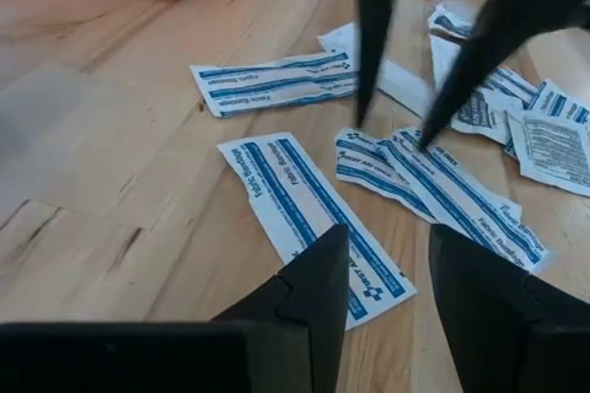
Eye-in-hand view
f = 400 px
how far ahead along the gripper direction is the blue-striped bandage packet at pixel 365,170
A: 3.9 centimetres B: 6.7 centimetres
B
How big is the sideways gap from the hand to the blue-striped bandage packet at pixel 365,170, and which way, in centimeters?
0.6 centimetres to the left
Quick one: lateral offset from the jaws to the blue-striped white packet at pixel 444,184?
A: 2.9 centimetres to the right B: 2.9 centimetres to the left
A
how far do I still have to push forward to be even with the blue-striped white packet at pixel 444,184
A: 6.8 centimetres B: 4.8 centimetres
A
